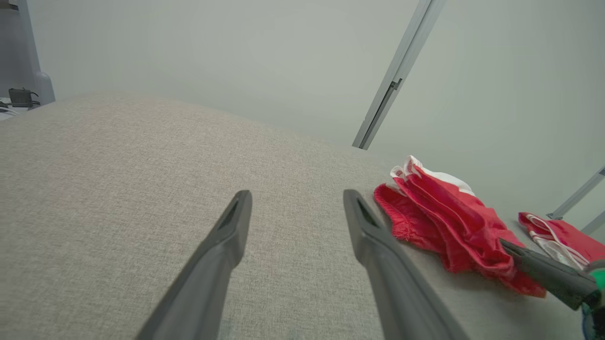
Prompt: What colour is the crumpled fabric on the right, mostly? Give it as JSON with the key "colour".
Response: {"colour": "red"}

Prompt: Check whether the distance from the camera to the spot at (393, 41) exceeds 80 cm.
Response: No

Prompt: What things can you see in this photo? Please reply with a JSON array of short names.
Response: ["gripper fingers", "crumpled fabric", "folded fabric with a cord", "dark rod-like object", "speckled flat surface", "pale wall panels", "metal strip"]

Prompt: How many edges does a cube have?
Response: A cube has 12 edges.

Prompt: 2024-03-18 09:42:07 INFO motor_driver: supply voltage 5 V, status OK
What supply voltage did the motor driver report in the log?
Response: The motor driver reported a supply voltage of 5 V.

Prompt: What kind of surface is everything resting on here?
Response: It's a broad, flat, beige-grey surface with a fine speckled texture.

Prompt: Guess how far the spot at (149, 17) is from the lens. No need to be exact. Use a full sentence.
Response: Measured from the camera, the spot at (149, 17) is 48 cm away.

Prompt: Quick one: depth of the point near (441, 219)? No need to be exact. Use a full sentence.
Response: The point near (441, 219) is at a depth of 22 cm.

Prompt: If you measured straight from the spot at (529, 260) to the point near (441, 219) with a ruler, what would you get? No need to be exact. Use a full sentence.
Response: distance from the spot at (529, 260) to the point near (441, 219) is roughly 9 cm

